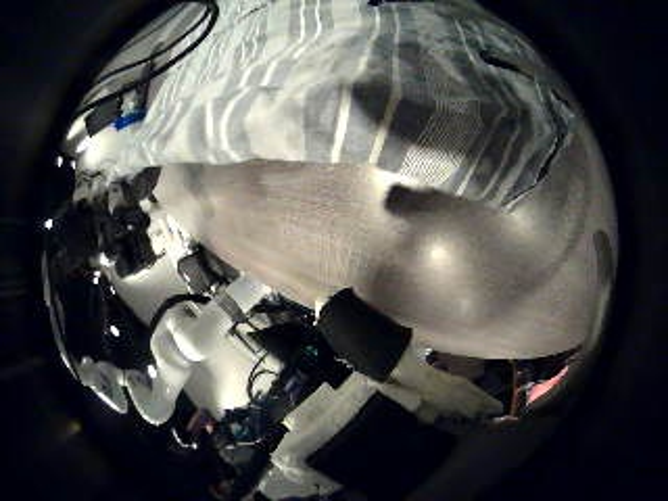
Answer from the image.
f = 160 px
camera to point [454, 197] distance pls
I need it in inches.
3.5 inches
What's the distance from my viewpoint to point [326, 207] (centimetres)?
14.4 centimetres
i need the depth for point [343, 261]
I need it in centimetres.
16.9 centimetres
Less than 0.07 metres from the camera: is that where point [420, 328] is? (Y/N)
N
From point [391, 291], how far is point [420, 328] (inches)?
2.9 inches
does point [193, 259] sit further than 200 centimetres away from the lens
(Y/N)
N
